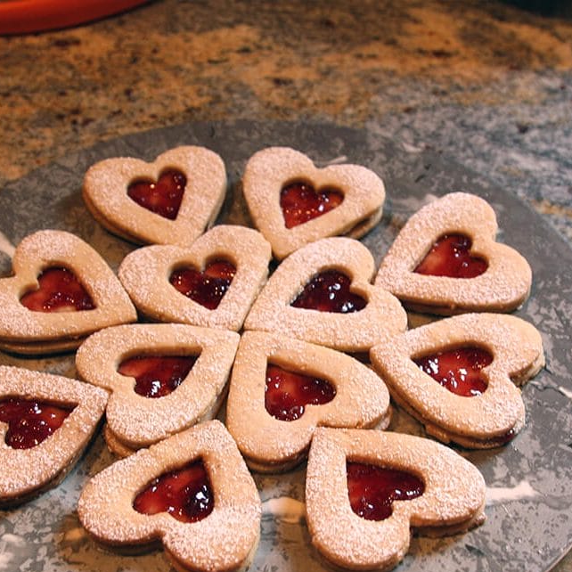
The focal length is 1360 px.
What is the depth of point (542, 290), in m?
0.58
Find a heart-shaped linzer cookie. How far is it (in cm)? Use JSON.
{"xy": [181, 503], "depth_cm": 50.3}
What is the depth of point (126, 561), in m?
0.49
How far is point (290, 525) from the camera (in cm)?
50.1
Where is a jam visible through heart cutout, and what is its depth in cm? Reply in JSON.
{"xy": [29, 420], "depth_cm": 52.7}
